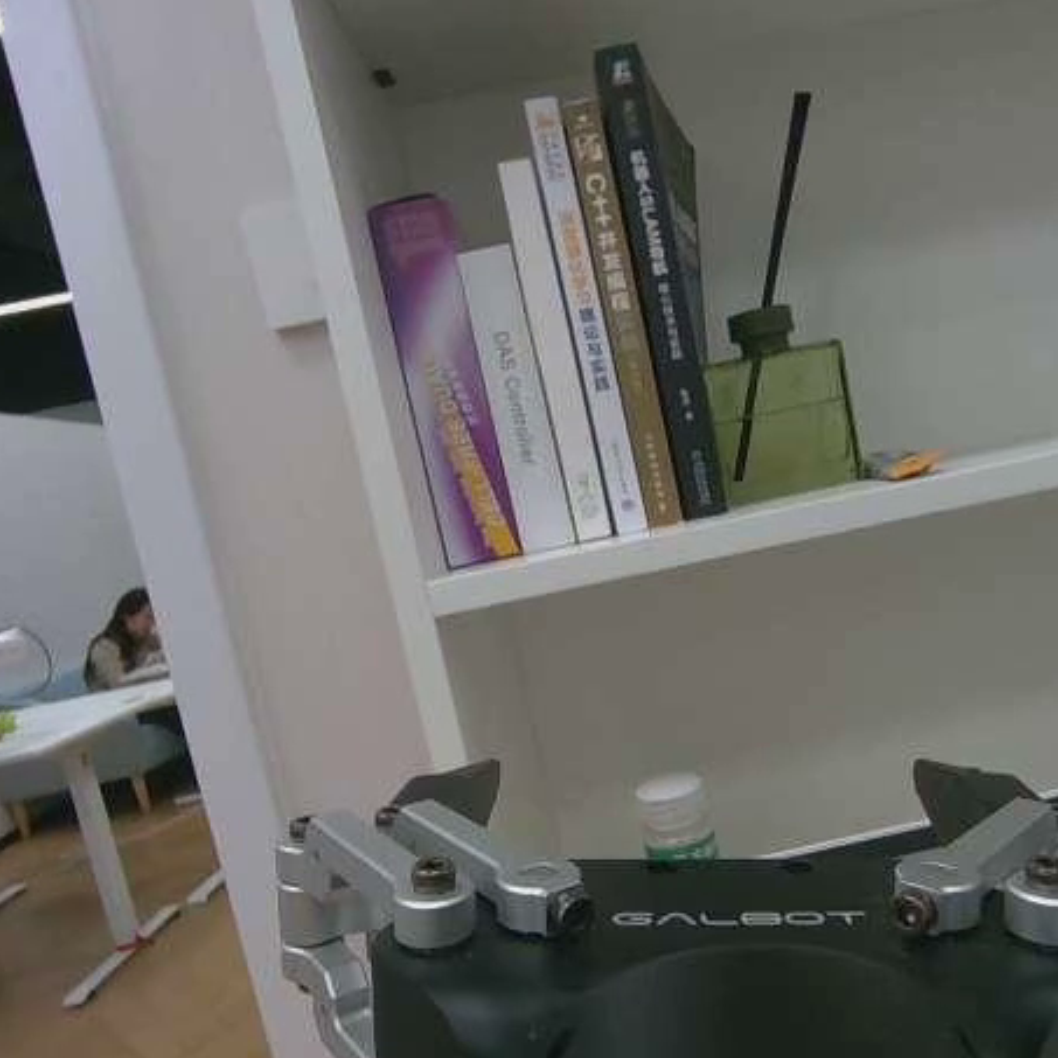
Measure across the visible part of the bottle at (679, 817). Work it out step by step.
Actual span ≈ 3.6 cm
Edge pixels: (643, 824), (707, 813)
Span in the image = √((707 − 643)² + (824 − 813)²) = 65 px
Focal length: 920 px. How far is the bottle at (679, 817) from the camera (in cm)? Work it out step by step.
Distance = focal length × actual span / span in the image = 920 × 3.6 / 65 = 51.0 cm
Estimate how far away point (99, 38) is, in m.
0.657
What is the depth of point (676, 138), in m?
0.598
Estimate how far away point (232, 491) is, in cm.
69.3
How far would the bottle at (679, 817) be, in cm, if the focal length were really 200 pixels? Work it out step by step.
Distance = focal length × actual span / span in the image = 200 × 3.6 / 65 = 11.1 cm
